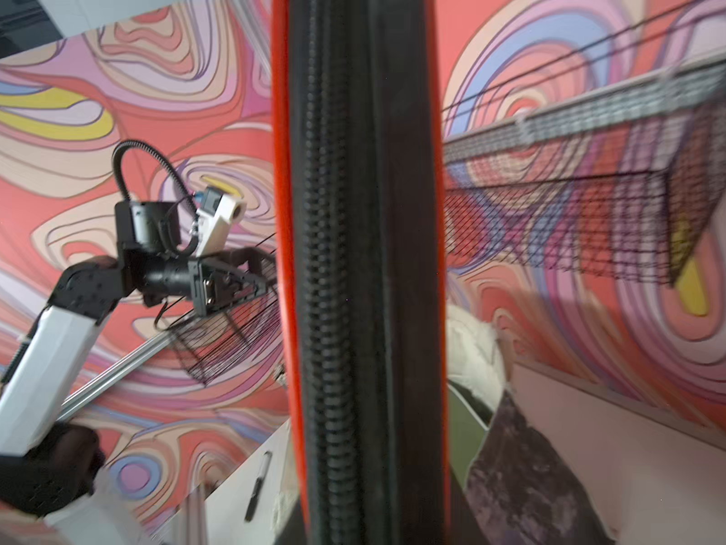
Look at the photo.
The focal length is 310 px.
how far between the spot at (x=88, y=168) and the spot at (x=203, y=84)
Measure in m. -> 0.296
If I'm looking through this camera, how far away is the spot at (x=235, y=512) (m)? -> 0.710
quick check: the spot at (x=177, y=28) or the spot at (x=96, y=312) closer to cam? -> spot at (x=96, y=312)
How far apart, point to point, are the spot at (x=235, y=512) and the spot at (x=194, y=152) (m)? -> 0.784
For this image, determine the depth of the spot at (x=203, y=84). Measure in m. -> 0.728
